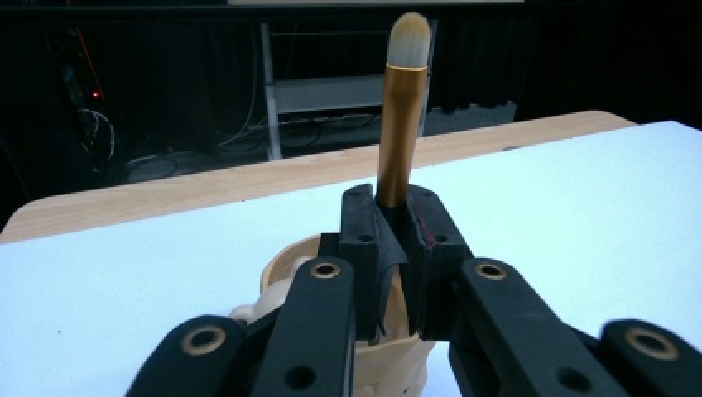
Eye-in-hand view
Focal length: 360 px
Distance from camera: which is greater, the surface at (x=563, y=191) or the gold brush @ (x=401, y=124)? That's the surface at (x=563, y=191).
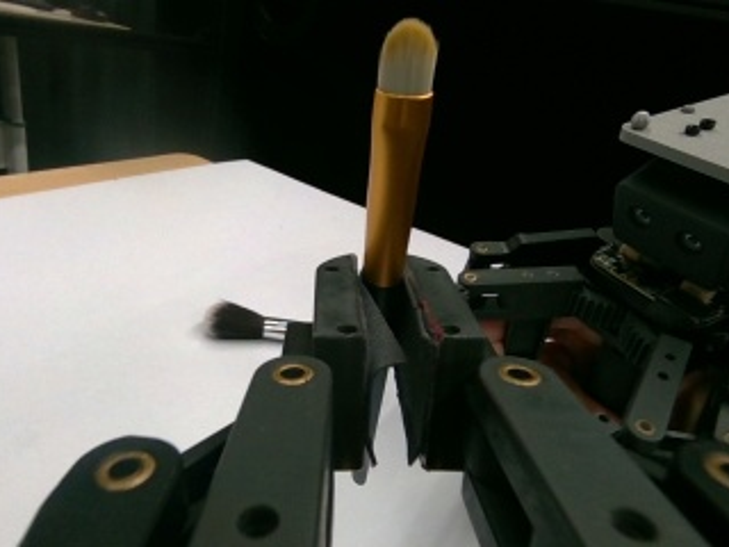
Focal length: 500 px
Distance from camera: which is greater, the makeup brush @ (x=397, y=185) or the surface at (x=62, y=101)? That's the surface at (x=62, y=101).
